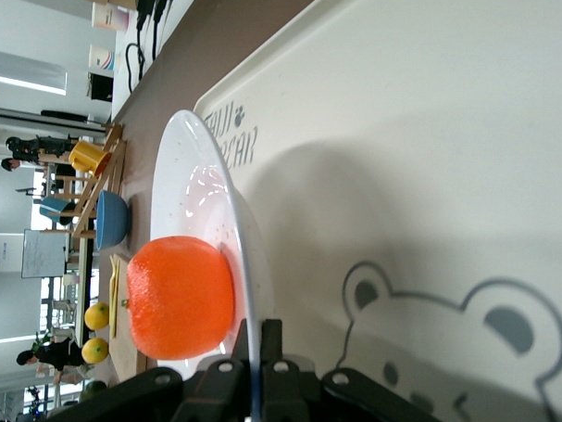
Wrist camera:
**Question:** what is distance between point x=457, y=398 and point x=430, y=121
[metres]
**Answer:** Close to 0.115 m.

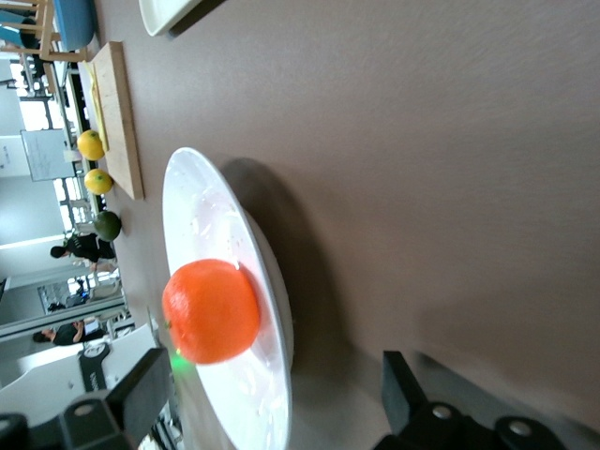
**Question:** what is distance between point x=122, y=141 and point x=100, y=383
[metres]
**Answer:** Close to 0.455 m.

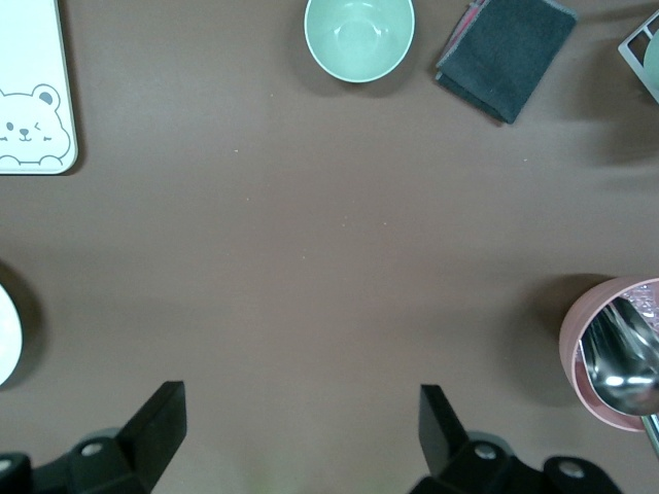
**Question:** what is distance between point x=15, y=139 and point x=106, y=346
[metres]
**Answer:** Close to 0.306 m.

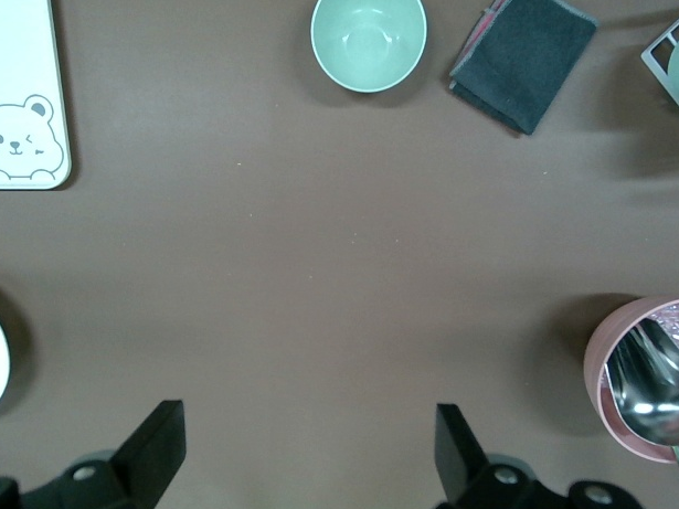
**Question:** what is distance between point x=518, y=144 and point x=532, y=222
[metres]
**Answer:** Close to 0.098 m.

